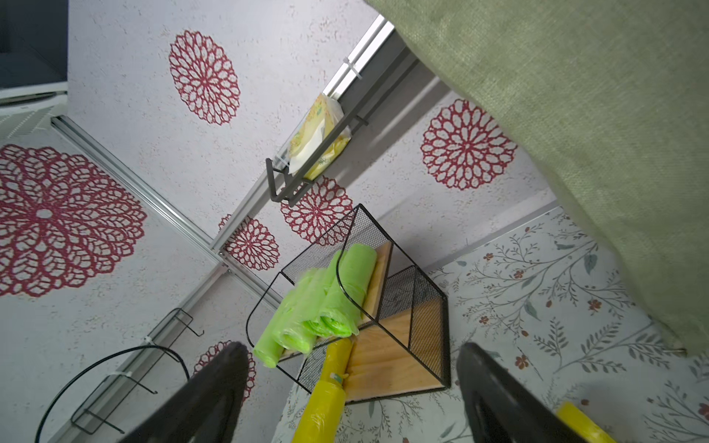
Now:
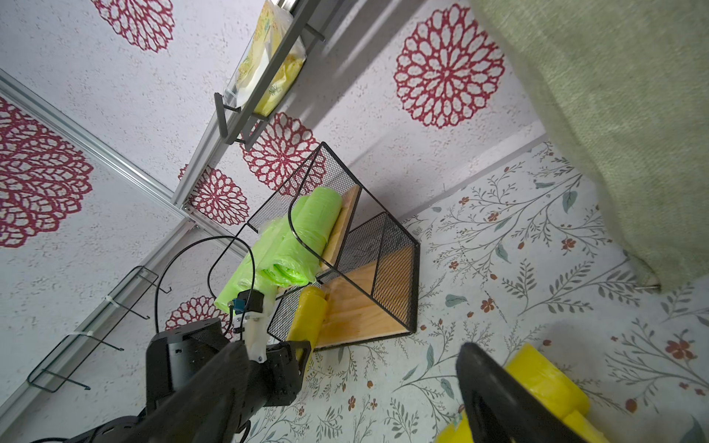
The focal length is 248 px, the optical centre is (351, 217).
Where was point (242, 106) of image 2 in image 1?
[294, 173]
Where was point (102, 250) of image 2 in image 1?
[146, 291]
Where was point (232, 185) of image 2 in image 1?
[266, 233]
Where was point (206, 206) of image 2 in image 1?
[239, 252]
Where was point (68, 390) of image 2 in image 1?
[104, 433]
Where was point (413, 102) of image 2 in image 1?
[438, 168]
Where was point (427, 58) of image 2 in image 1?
[449, 134]
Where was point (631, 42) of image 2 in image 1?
[624, 161]
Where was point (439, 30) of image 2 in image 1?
[460, 113]
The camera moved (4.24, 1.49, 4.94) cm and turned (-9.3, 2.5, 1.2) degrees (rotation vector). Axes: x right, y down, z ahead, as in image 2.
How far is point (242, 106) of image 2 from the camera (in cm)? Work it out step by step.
Match in image 1: (294, 173)
Lens distortion: small, but non-square pixels can throw off triangulation
Depth by eye ≈ 38.8 cm
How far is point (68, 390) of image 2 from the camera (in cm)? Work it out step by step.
Match in image 1: (104, 433)
Lens distortion: small, but non-square pixels can throw off triangulation
Depth by eye ≈ 48.7 cm
